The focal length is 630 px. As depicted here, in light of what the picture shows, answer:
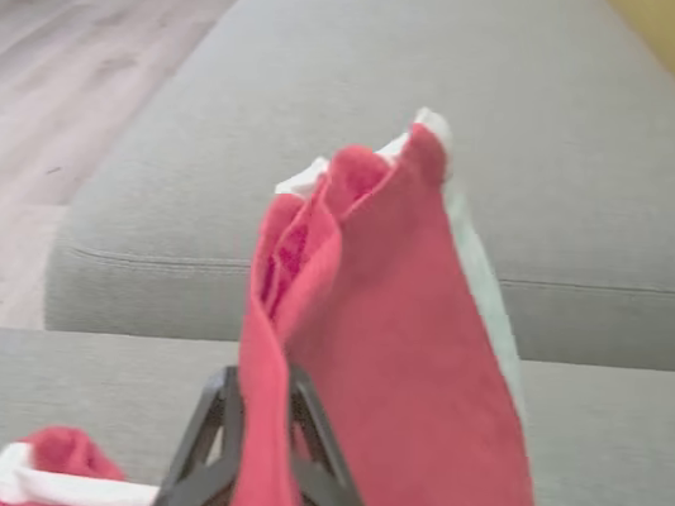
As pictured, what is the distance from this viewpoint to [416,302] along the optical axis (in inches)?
5.88

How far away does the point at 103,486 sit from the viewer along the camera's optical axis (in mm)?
174

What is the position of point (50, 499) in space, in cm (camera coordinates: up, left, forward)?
(-7.3, 8.6, 17.0)

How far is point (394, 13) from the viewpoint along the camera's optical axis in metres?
0.795

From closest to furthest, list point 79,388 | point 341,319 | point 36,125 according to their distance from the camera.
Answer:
point 341,319 < point 79,388 < point 36,125

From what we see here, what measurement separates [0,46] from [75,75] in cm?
49.8

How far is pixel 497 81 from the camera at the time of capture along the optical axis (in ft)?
2.016

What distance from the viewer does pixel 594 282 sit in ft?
1.425

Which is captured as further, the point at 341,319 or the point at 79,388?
the point at 79,388

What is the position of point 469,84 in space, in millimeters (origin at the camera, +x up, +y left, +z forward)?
(149, -115, 606)

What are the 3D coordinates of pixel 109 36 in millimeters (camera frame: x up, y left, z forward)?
(709, 746, 2059)

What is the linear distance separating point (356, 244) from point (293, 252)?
0.014 meters

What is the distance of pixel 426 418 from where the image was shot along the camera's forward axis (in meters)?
0.146

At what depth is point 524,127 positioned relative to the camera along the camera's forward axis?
0.544m

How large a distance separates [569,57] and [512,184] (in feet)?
0.891

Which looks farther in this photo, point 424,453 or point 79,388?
point 79,388

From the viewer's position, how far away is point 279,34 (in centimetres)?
75.2

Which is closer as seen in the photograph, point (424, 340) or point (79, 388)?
point (424, 340)

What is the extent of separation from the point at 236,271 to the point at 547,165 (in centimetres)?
24.4

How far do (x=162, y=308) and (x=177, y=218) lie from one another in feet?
0.228

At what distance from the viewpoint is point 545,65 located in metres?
0.660

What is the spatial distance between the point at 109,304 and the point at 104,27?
1986mm

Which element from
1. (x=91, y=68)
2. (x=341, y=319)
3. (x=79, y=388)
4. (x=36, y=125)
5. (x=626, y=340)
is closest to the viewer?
(x=341, y=319)
